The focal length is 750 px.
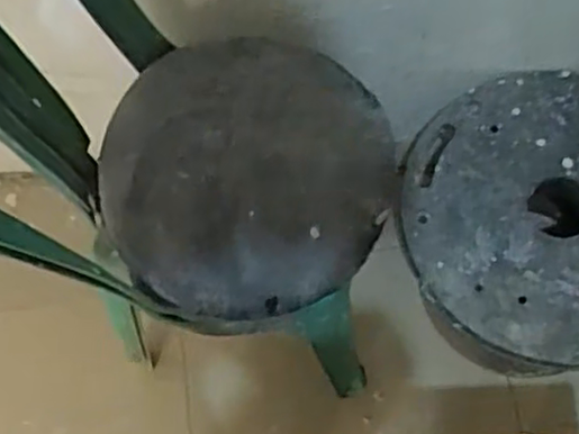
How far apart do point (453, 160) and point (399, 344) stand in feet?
1.31

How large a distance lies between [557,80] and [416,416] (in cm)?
65.4

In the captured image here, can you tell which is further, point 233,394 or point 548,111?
point 233,394

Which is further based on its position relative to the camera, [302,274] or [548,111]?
[548,111]

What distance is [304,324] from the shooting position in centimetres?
106.2

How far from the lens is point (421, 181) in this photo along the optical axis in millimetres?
1211

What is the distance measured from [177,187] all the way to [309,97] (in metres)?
0.22

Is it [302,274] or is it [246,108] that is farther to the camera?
[246,108]

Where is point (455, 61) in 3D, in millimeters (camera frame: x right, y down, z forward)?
(285, -267, 1271)

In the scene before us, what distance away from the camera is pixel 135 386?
1461 millimetres

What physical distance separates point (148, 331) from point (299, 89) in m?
0.66

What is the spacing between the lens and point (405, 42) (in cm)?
121.9

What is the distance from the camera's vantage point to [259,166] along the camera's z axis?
966mm

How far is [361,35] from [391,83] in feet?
0.51

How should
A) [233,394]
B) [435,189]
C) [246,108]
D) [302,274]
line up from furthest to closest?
[233,394], [435,189], [246,108], [302,274]

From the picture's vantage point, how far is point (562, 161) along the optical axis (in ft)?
3.96

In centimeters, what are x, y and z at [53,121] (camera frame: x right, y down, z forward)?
(-29.4, -11.8, 95.8)

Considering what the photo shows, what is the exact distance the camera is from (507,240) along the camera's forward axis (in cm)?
115.9

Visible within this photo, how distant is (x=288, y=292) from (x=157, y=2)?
0.51m

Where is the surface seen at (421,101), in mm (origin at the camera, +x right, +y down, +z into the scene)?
(242, -212, 1368)

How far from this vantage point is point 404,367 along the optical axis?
1.41 meters

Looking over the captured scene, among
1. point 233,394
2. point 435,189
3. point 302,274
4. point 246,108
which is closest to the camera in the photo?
point 302,274

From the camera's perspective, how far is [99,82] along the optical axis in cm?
134.0
